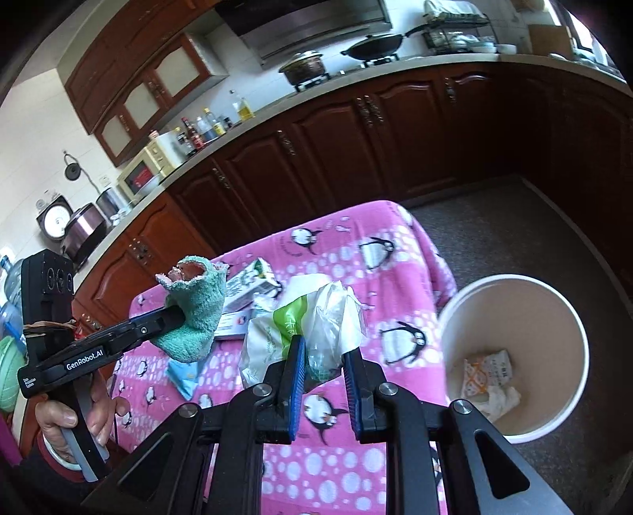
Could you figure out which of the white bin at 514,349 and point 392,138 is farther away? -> Point 392,138, I'd say.
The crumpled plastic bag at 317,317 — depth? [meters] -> It's 0.120 m away.
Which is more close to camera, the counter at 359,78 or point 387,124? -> The closer one is the counter at 359,78.
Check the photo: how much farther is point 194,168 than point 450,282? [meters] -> It's 0.656 m farther away.
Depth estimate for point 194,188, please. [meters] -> About 1.198 m from the camera.
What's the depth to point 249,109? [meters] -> That's 1.193 m.
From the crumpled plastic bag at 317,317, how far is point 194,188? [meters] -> Around 1.404 m.
